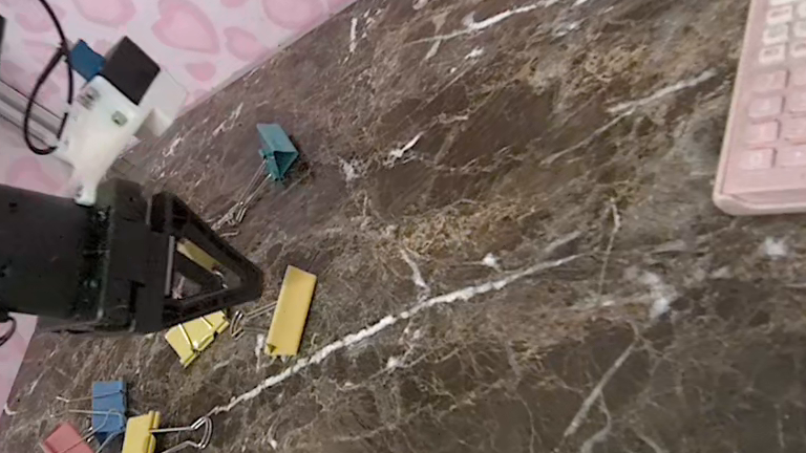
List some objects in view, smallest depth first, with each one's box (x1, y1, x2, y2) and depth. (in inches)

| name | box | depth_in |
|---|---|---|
| blue binder clip | [257, 124, 299, 182] | 21.1 |
| blue binder clip | [90, 381, 127, 440] | 22.0 |

